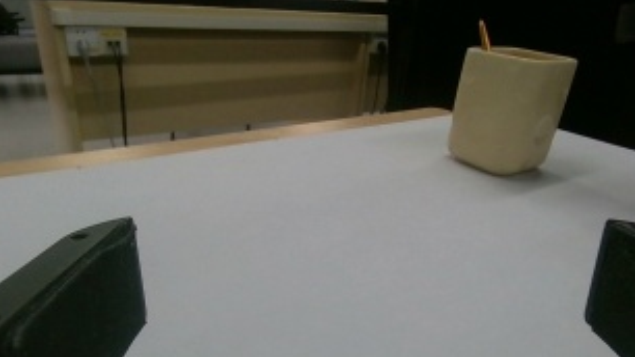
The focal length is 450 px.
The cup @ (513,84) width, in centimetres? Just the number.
9.7
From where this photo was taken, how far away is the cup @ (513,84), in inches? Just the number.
15.9
